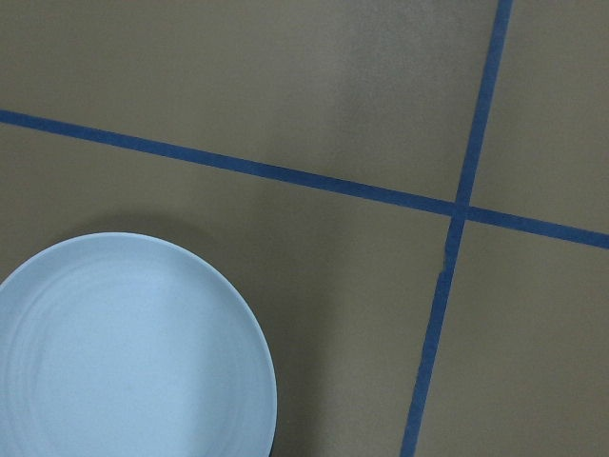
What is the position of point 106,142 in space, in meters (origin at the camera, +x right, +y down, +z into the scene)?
(-0.152, -0.064, 0.334)

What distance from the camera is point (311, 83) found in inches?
12.78

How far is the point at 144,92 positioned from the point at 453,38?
0.232m

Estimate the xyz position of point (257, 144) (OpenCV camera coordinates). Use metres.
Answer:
(-0.036, -0.061, 0.327)

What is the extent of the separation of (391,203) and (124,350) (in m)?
0.224

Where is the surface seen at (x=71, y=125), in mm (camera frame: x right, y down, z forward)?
(-179, -78, 337)

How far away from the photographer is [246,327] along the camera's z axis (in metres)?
0.303

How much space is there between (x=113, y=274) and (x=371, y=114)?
0.221 meters

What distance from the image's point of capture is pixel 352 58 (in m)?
0.323

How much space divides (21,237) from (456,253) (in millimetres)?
328

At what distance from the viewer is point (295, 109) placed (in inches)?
12.80

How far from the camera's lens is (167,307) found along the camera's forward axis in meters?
0.322

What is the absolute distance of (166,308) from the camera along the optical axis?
12.69 inches

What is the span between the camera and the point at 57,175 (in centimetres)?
33.8

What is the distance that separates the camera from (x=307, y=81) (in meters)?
0.325

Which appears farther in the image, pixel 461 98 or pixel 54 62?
pixel 54 62

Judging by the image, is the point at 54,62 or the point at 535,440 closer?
the point at 535,440

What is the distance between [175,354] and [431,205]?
0.706ft

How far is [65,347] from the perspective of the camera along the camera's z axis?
32.5 centimetres

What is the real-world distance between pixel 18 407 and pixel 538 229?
39.7 cm
